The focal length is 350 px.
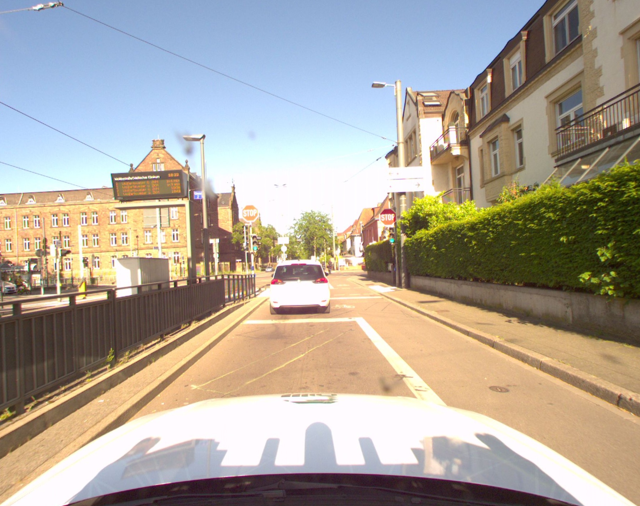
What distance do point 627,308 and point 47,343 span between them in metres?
7.54

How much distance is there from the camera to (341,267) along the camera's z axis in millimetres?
56501

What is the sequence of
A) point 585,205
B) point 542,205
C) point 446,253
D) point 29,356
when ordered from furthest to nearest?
point 446,253 → point 542,205 → point 585,205 → point 29,356

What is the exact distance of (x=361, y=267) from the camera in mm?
53274

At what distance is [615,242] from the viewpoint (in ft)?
17.8

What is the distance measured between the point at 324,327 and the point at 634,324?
17.7 feet

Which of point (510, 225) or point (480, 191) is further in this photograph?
point (480, 191)

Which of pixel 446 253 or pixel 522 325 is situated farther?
pixel 446 253

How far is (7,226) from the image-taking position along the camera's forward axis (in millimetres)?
57420

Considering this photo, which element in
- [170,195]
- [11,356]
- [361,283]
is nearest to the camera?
[11,356]

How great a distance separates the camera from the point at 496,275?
9.06m

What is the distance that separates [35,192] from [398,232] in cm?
6605

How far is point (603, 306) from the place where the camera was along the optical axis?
19.2ft

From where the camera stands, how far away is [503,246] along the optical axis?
27.8 feet

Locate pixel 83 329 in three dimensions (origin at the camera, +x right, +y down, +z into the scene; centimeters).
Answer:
(-263, 83, 372)

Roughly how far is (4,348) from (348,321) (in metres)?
7.16

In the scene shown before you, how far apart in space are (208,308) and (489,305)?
7326 millimetres

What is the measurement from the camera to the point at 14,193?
58.2m

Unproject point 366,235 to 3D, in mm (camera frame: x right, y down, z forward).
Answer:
(8301, -3120, 64111)

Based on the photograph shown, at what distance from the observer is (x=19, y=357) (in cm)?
289

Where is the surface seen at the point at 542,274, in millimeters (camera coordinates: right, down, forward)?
(4411, 436, 7149)

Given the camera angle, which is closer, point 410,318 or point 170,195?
point 170,195

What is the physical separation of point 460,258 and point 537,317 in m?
3.32
